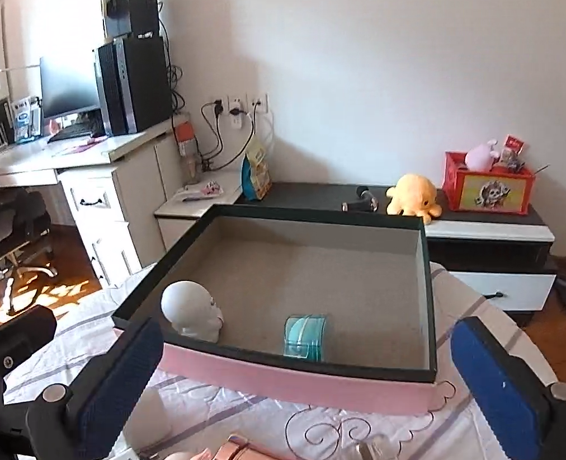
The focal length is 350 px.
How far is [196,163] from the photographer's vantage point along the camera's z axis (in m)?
1.453

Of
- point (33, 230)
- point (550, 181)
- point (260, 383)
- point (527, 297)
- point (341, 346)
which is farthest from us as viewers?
point (33, 230)

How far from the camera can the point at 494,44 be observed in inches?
39.24

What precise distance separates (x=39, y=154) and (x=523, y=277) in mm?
2037

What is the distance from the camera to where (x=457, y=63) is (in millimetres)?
1079

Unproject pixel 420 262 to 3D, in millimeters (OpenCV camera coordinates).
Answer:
(152, 37, 362)

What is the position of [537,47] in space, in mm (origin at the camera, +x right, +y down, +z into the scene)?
(994, -719, 939)

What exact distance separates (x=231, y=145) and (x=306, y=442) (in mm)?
1354

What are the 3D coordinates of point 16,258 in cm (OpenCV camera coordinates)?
(-153.1, 17.3, 153.4)

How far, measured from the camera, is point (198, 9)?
3.960ft

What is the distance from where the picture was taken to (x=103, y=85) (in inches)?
42.82

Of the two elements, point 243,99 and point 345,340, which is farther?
point 243,99

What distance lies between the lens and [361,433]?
0.228 metres

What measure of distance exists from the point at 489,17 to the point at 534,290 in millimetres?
1059

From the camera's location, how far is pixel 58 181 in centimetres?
110.7

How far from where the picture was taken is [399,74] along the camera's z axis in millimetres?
1165

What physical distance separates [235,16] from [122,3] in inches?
18.24

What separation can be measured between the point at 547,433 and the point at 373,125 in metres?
1.355

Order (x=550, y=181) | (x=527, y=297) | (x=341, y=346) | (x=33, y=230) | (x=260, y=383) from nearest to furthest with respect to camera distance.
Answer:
1. (x=260, y=383)
2. (x=341, y=346)
3. (x=527, y=297)
4. (x=550, y=181)
5. (x=33, y=230)

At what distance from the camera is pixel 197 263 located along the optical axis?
1.380ft

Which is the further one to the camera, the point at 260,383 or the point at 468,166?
the point at 468,166

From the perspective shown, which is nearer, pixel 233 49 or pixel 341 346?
pixel 341 346

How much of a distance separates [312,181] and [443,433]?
1307 millimetres
